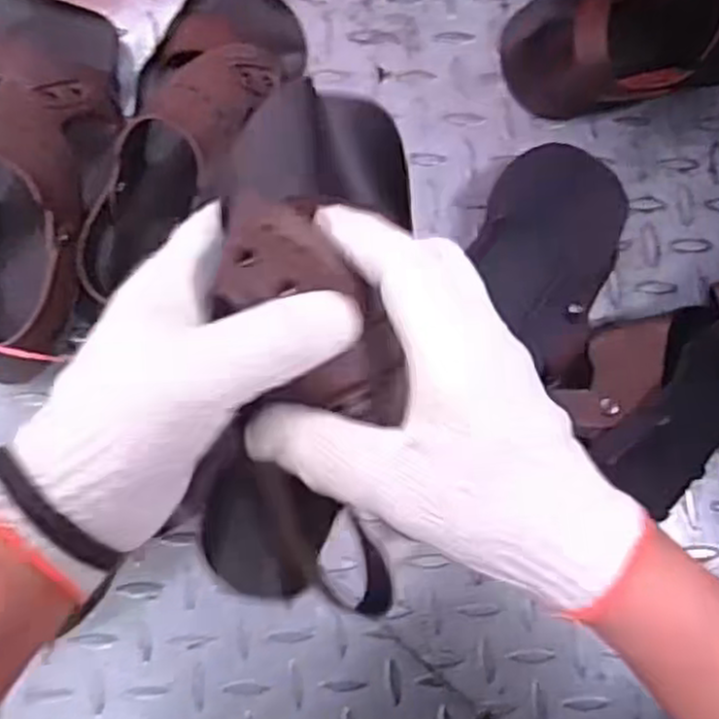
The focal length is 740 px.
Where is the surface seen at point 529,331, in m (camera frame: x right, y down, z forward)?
(0.112, -0.018, 0.477)

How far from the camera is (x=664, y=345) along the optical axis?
1.510ft

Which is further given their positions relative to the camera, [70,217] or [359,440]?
[70,217]

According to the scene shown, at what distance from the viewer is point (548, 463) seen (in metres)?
0.250

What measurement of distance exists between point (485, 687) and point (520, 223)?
305 mm

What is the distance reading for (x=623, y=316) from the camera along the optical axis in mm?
518

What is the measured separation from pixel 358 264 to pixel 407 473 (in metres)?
0.075

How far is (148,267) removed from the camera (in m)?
0.266

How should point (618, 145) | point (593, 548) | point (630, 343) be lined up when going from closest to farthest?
point (593, 548) → point (630, 343) → point (618, 145)

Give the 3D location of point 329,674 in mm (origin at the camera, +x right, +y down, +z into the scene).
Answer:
(-17, 203, 485)

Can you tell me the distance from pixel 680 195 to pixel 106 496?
1.502 ft

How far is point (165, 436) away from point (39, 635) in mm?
74

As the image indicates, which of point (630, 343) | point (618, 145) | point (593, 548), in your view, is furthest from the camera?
point (618, 145)

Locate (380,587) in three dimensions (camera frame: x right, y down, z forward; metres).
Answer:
(0.015, 0.150, 0.491)

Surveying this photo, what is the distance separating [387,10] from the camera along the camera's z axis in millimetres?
541

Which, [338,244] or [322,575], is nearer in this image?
[338,244]

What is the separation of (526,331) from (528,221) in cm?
7.2

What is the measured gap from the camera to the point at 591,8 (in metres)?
0.465

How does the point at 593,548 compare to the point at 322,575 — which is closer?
the point at 593,548

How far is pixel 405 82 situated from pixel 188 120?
16.4 cm

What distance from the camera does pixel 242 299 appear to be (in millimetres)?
256

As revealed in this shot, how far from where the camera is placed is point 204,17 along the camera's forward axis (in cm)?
52.7

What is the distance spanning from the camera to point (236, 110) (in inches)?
19.08
